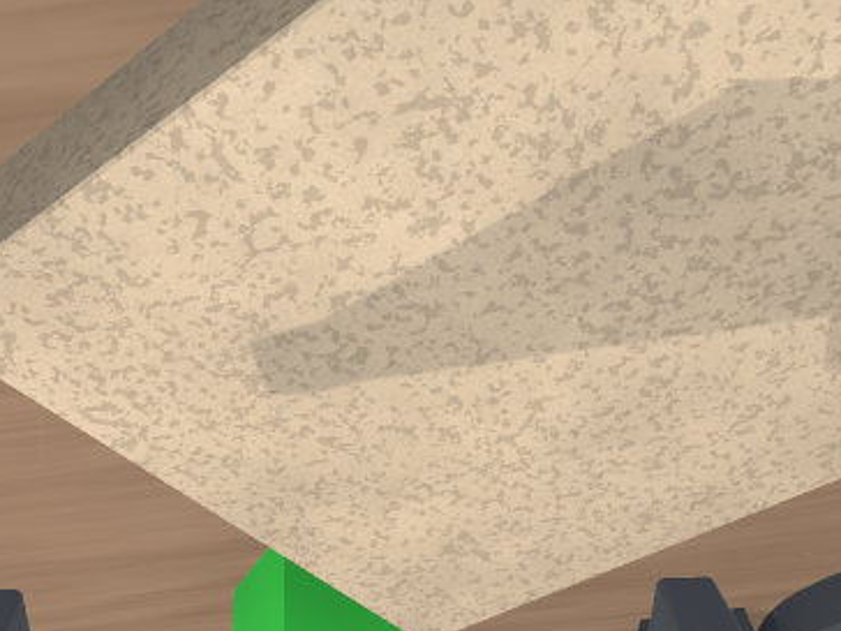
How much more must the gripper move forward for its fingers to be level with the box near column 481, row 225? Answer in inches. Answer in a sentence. Projected onto the approach axis, the distance from the fingertips to the box near column 481, row 225 comes to 1.8 inches.
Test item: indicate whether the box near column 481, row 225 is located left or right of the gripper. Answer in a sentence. Compared with the jaws, the box near column 481, row 225 is off to the right.
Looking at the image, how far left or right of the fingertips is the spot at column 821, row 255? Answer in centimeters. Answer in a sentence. I need to move sideways to line up with the spot at column 821, row 255, and the move is 9.4 centimeters to the right.
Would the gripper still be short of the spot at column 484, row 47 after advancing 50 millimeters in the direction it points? nope
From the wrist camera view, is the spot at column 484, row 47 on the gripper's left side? nope
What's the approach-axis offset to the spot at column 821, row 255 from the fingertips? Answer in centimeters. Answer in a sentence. For the fingertips to be even with the spot at column 821, row 255, the arm must advance 5.3 centimeters.
